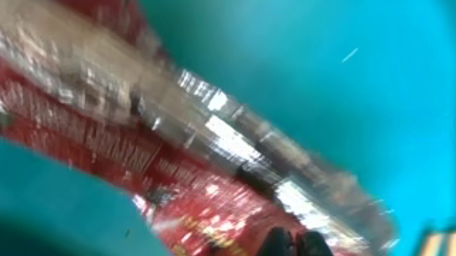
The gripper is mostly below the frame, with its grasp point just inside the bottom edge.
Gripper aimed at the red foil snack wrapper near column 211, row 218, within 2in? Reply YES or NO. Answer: YES
